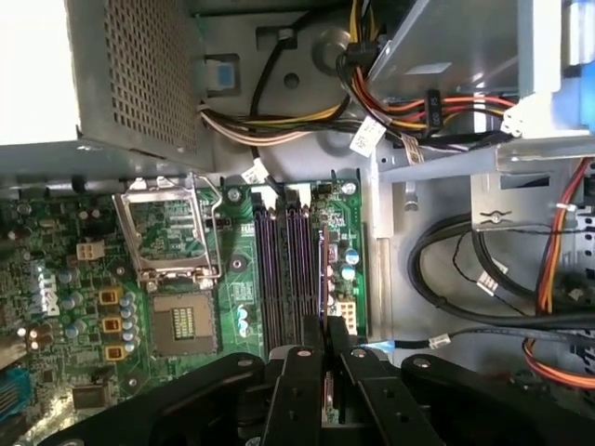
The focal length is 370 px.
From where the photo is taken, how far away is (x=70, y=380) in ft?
0.78

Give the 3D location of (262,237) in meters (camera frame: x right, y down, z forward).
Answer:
(-0.022, 0.006, 0.228)

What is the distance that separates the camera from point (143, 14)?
13.2 centimetres

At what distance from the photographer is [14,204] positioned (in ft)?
0.74

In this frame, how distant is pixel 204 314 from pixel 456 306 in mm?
171

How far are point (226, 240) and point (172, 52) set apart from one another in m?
0.11

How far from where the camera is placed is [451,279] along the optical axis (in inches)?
9.92

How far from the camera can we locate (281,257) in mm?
229

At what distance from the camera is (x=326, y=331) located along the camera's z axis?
0.510 ft

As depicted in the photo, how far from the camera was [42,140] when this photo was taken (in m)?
0.09

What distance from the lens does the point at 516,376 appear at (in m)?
0.24

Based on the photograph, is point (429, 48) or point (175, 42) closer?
point (429, 48)

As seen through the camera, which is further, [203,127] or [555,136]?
[203,127]

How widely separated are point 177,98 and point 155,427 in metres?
0.14

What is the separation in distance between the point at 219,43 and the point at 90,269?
0.17 m

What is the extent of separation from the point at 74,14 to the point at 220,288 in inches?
6.82

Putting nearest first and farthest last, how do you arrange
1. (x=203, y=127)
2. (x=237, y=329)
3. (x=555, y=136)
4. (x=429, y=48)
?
1. (x=555, y=136)
2. (x=429, y=48)
3. (x=203, y=127)
4. (x=237, y=329)

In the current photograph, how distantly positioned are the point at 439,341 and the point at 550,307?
0.07m

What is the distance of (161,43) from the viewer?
0.15m

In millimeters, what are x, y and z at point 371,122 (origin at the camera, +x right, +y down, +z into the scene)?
(40, -57, 200)

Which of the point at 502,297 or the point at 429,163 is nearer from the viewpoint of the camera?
the point at 429,163

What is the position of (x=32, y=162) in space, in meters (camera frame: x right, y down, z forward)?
(-0.090, -0.022, 0.123)

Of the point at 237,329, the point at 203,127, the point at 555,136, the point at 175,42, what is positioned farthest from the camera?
the point at 237,329
